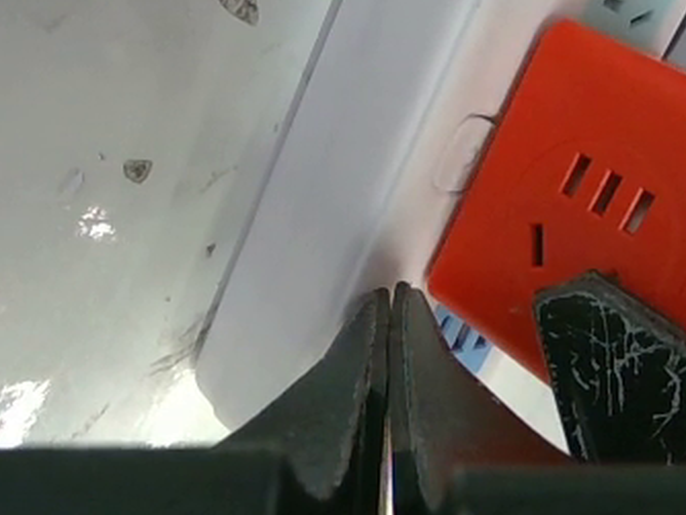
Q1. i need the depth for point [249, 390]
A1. ~166 mm

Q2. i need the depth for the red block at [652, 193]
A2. ~126 mm

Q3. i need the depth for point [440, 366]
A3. ~104 mm

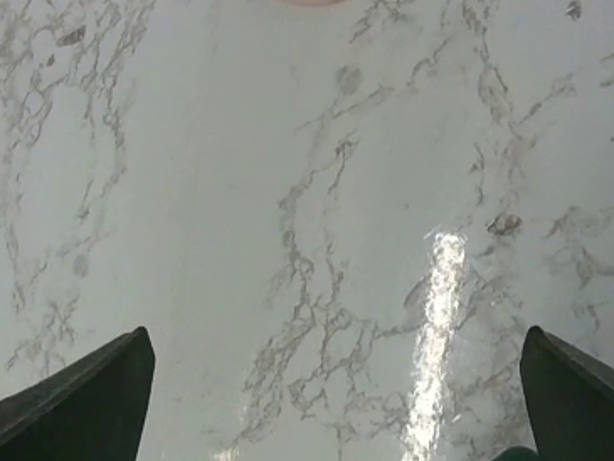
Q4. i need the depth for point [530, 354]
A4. ~142 mm

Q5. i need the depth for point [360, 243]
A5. ~285 mm

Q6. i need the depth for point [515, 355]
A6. ~246 mm

